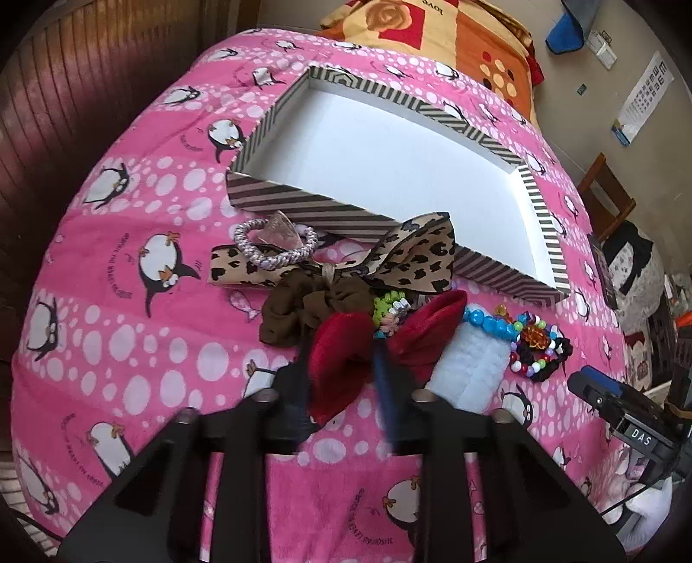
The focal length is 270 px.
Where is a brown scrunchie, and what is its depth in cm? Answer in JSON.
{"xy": [301, 302], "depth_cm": 14.2}
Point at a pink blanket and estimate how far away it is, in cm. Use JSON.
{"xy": [126, 341], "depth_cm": 12.3}
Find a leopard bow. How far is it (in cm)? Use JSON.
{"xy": [414, 257], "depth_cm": 15.3}
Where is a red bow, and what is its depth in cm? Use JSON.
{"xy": [340, 389], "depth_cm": 12.2}
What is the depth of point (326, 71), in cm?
25.4
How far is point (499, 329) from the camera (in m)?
0.146
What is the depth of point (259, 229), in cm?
17.9
